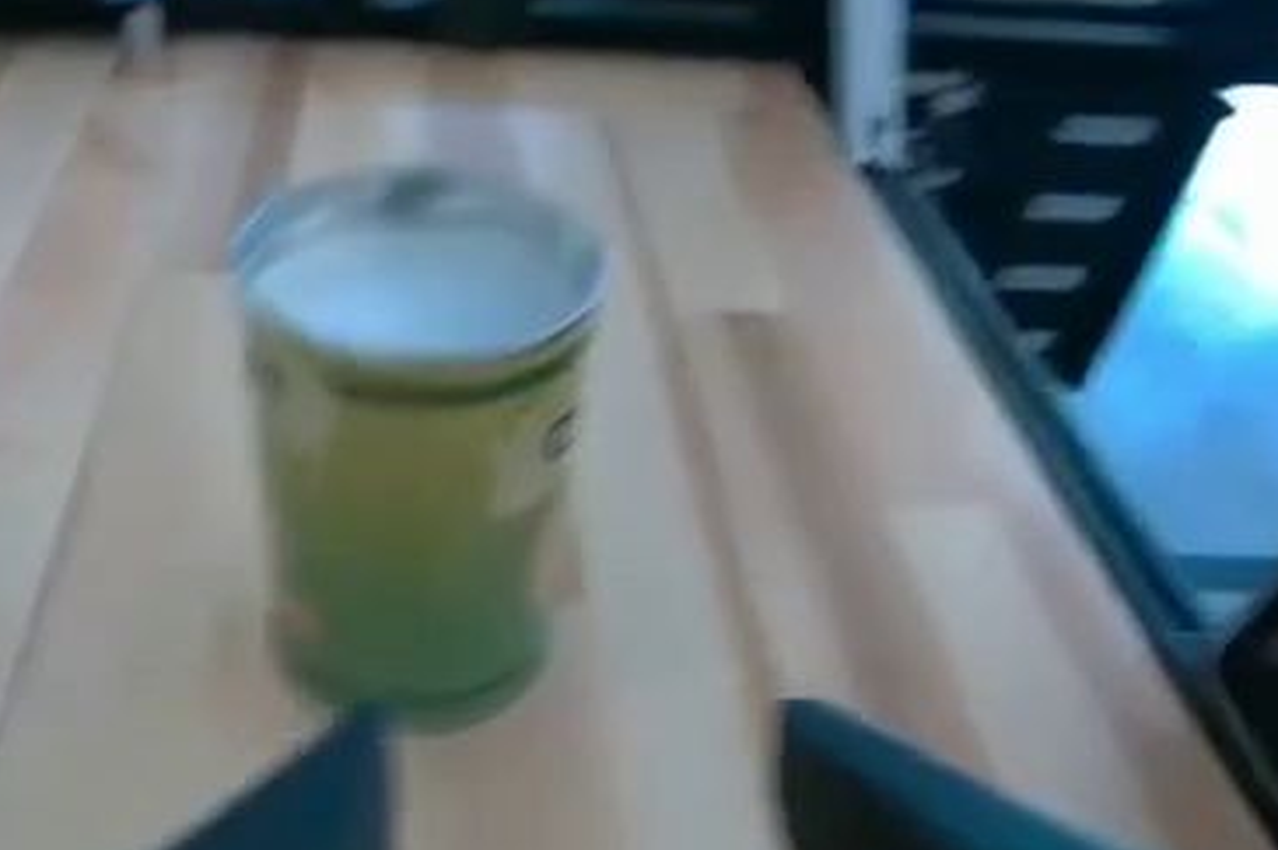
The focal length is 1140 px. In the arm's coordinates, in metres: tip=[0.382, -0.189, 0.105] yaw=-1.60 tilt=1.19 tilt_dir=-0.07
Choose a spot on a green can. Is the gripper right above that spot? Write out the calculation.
Green can: at (418, 278)
Where the gripper would land: below the picture
Error right in the picture ≈ -0.020 m
Error up in the picture ≈ 0.116 m
Picture right, in the arm's axes = (cos(yaw), sin(yaw)) = (cos(-1.60), sin(-1.60)) = (-0.029, -1.000)
Picture up, in the arm's axes = (-sin(yaw), cos(yaw)) = (1.000, -0.029)
Move = error right × picture right + error up × picture up = -0.020 × (-0.029, -1.000) + 0.116 × (1.000, -0.029) = (0.117, 0.017) m
Target = tip + move = (0.382, -0.189) + (0.117, 0.017) = (0.499, -0.172) m
Distance to move = √(0.117² + 0.017²) = 0.118 m
Lined up (within 0.02 m)? 0.118 ≥ 0.02, so no
